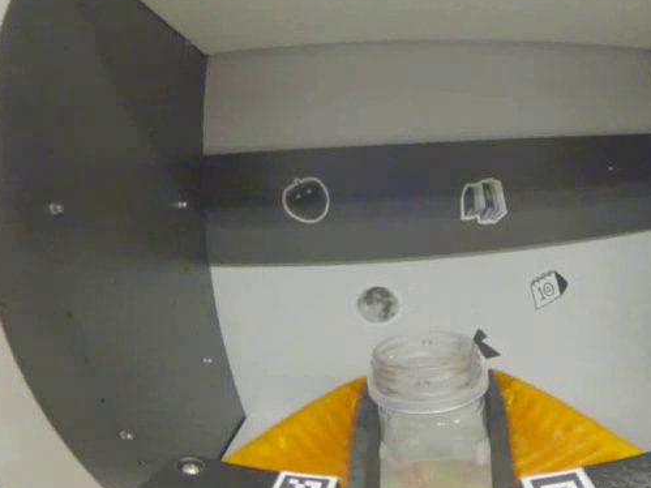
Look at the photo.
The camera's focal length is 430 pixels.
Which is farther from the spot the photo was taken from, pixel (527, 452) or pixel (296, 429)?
pixel (296, 429)
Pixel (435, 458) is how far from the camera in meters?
0.099 m
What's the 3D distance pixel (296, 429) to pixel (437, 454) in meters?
0.041 m
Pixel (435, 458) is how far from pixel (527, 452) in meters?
0.025 m
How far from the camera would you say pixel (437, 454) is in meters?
0.100 m
